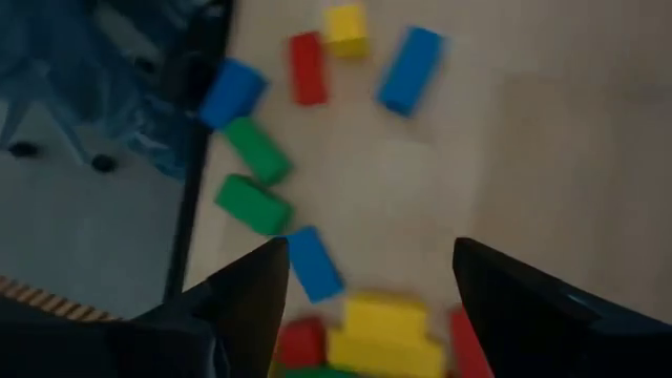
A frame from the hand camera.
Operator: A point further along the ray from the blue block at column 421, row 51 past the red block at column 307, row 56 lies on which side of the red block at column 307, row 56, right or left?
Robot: left
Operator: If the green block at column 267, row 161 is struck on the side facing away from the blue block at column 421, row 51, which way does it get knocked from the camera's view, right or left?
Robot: right
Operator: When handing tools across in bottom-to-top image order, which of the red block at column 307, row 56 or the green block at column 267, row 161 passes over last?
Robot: the red block
